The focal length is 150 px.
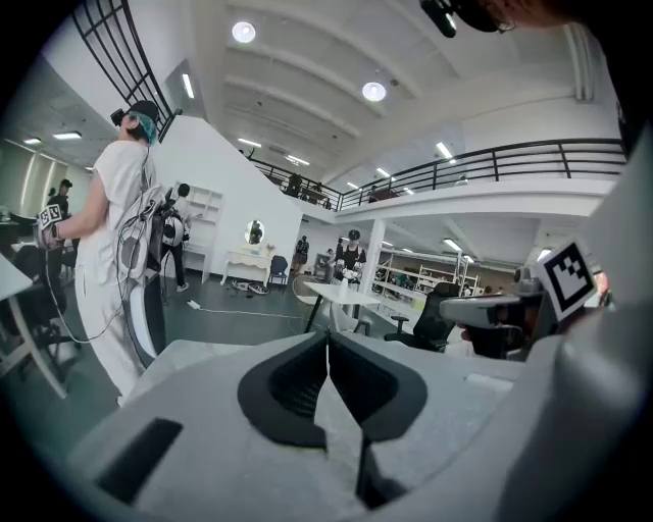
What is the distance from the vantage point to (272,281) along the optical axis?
3.847 m

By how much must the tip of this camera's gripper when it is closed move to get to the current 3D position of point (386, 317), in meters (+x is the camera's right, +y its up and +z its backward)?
(1.468, -1.462, -3.421)

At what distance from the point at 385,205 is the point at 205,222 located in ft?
13.641

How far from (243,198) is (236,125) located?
542.6 centimetres

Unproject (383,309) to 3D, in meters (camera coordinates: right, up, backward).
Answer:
(1.558, -1.461, -3.985)

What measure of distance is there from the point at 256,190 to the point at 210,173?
1108 millimetres

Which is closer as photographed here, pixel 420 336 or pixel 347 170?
pixel 420 336

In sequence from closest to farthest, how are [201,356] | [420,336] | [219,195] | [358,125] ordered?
1. [201,356]
2. [420,336]
3. [219,195]
4. [358,125]

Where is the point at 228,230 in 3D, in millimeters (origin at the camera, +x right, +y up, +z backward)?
(-2188, 575, -3046)

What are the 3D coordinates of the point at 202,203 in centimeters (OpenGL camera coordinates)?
(-259.3, 111.8, -260.2)

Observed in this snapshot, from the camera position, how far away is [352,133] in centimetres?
506.3

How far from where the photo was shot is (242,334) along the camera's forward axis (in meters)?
1.602

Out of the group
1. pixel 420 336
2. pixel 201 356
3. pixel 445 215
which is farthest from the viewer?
pixel 445 215

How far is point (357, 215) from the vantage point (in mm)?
4773

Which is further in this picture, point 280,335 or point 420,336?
point 280,335

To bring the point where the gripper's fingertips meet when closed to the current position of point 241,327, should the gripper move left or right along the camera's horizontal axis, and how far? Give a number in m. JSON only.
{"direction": "left", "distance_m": 1.109}

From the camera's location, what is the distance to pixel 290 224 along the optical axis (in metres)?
3.798

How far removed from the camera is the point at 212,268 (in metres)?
2.973

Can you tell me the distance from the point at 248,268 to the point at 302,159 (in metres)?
6.849

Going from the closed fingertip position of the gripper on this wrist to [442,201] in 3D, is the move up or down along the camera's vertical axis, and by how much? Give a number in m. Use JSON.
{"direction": "up", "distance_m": 1.078}

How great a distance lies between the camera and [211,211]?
276.4cm

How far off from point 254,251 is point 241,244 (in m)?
0.345

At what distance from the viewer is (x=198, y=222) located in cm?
264.4

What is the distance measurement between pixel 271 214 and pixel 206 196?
1.530 m

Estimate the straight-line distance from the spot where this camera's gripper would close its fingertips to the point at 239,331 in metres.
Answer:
2.066

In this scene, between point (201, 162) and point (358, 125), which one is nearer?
point (201, 162)

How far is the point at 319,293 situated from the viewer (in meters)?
1.551
